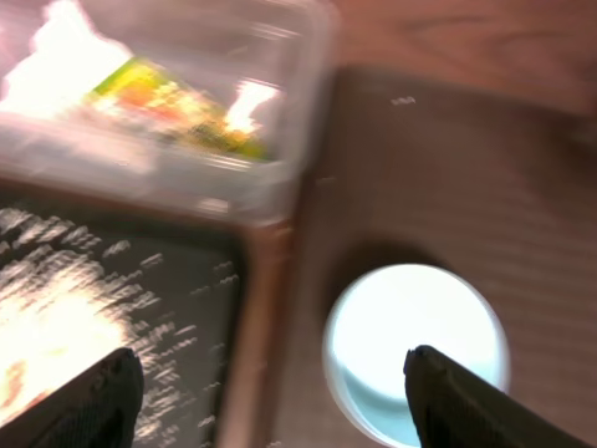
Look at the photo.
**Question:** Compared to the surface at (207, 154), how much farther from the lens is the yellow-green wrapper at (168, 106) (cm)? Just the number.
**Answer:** 8.8

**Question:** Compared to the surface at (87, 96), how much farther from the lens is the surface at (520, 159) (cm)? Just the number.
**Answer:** 9.7

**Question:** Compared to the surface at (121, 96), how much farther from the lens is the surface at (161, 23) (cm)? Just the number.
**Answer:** 5.4

